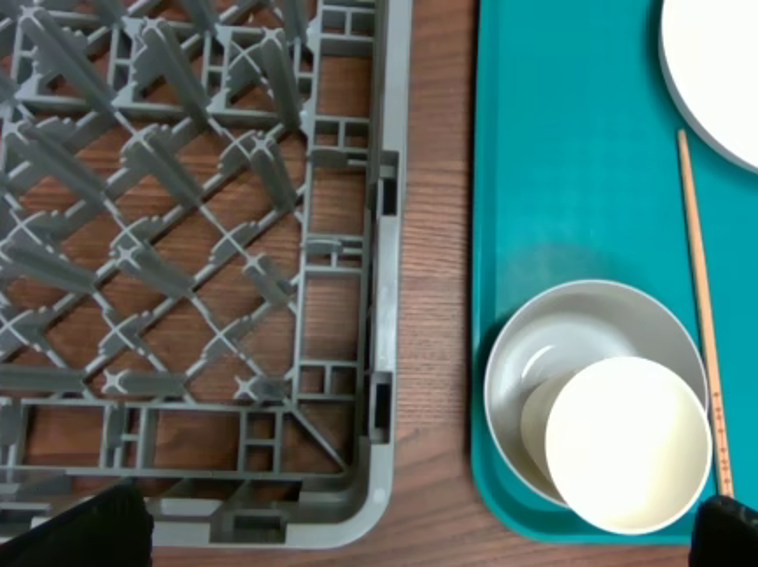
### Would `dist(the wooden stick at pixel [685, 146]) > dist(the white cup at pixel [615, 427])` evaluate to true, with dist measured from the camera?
Yes

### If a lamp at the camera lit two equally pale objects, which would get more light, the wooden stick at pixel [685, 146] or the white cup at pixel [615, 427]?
The white cup

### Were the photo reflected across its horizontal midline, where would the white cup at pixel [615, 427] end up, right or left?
Right

